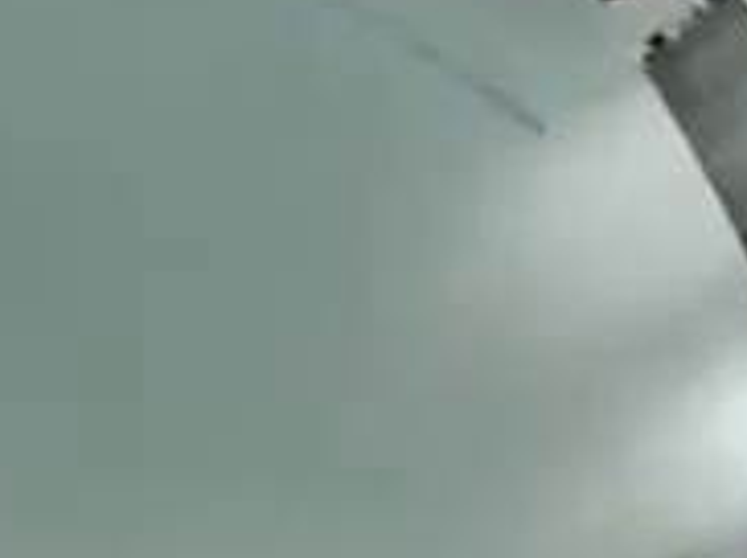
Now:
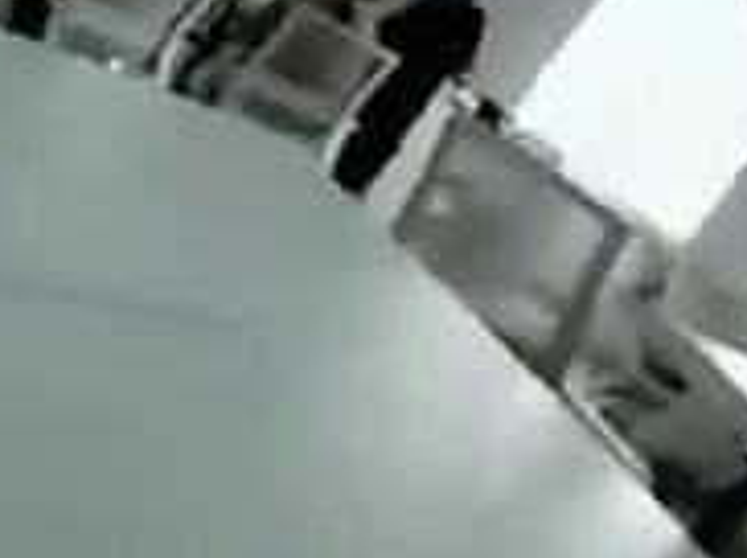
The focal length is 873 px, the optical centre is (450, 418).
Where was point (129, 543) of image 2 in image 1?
[469, 344]
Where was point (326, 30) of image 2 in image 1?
out of view
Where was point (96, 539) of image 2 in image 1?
[441, 329]
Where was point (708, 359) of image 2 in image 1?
out of view
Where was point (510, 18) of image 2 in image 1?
out of view
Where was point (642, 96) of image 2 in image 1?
out of view
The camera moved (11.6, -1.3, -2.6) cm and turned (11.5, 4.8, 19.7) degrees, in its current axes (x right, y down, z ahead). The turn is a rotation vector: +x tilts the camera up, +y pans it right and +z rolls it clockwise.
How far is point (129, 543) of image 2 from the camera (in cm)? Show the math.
In image 1: (469, 344)
Lens distortion: too large to triangulate
Depth by eye ≈ 34.5 cm
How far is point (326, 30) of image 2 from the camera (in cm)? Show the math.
In image 1: out of view, so can't triangulate
Depth by eye ≈ 251.4 cm
